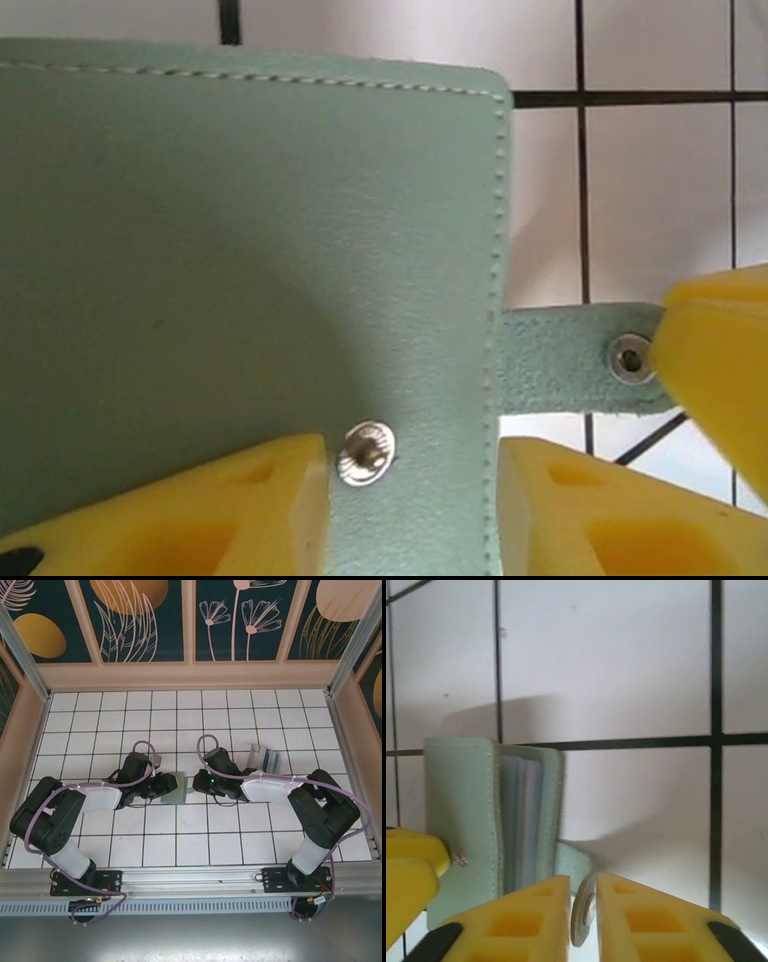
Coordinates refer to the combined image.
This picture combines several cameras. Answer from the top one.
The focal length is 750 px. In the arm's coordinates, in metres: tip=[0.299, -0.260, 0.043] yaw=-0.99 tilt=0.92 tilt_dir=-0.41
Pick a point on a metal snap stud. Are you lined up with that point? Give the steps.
Metal snap stud: at (365, 451)
Spot straight below the gripper: (375, 457)
Offset right in the image ≈ -0.001 m
Offset up in the image ≈ 0.002 m
Image right, in the arm's axes = (cos(yaw), sin(yaw)) = (cos(-0.99), sin(-0.99)) = (0.549, -0.836)
Image up, in the arm's axes = (-sin(yaw), cos(yaw)) = (0.836, 0.549)
Move = offset right × image right + offset up × image up = -0.001 × (0.549, -0.836) + 0.002 × (0.836, 0.549) = (0.001, 0.002) m
New position = tip + move = (0.299, -0.260) + (0.001, 0.002) = (0.300, -0.258) m
Distance to move = √(0.001² + 0.002²) = 0.002 m
Lined up (within 0.02 m)? 0.002 < 0.02, so yes
